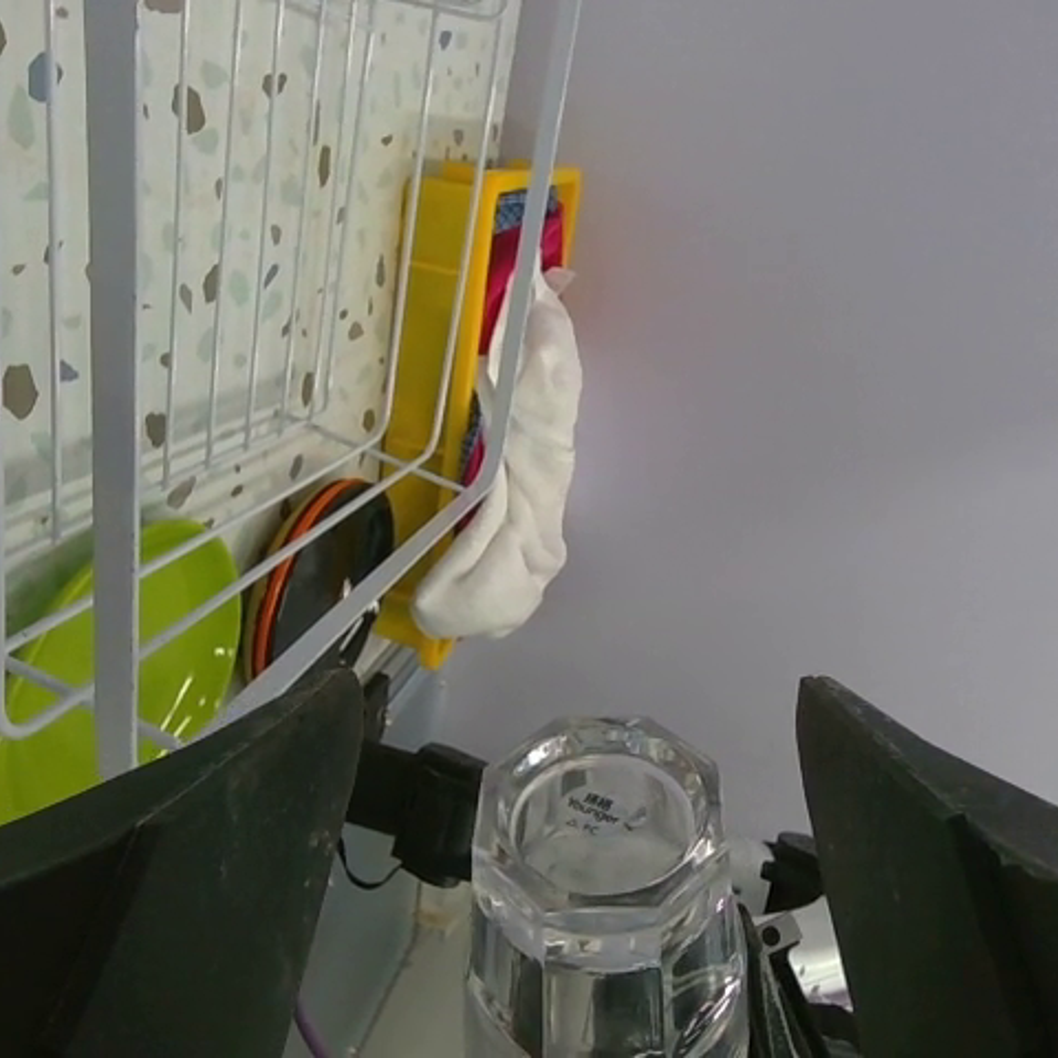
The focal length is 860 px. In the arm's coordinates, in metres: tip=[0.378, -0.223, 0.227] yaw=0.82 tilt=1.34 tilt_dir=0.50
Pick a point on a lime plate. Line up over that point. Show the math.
Lime plate: at (40, 770)
Spot straight below the gripper: left of the picture
Gap right in the picture ~ -0.038 m (measured in the arm's xy plane; from this camera angle, the point appears right of the landing spot)
Gap up in the picture ~ -0.202 m
Picture right, in the arm's axes = (cos(yaw), sin(yaw)) = (cos(0.82), sin(0.82)) = (0.682, 0.731)
Picture up, in the arm's axes = (-sin(yaw), cos(yaw)) = (-0.731, 0.682)
Move = gap right * picture right + gap up * picture up = -0.038 * (0.682, 0.731) + (-0.202) * (-0.731, 0.682) = (0.122, -0.166) m
New position = tip + move = (0.378, -0.223) + (0.122, -0.166) = (0.500, -0.389) m
Length of the move = sqrt(0.122**2 + (-0.166)**2) = 0.206 m
Lined up already (within 0.02 m)? 0.206 >= 0.02, so no
